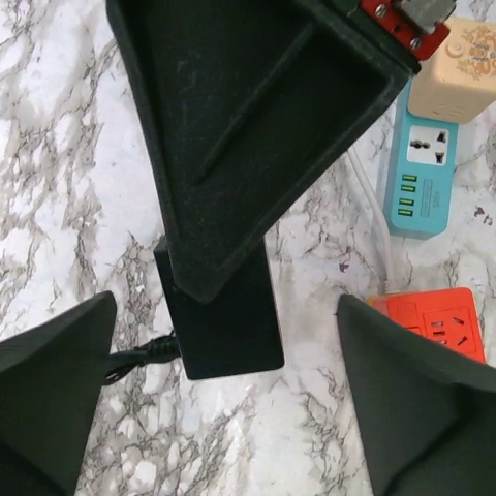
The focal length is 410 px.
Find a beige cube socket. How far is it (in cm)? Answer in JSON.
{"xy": [464, 78], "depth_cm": 29.9}
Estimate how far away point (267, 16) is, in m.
0.089
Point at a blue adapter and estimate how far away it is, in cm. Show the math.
Position in the image: (423, 155)
Edges: (391, 157), (454, 165)
Size in the image = √((454 - 391)² + (165 - 157)²) = 64 px
Real size ≈ 5.4 cm
Distance = focal length × real size / size in the image = 410 × 5.4 / 64 = 34.6 cm
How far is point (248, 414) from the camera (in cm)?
37.4
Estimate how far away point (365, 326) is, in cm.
11.6
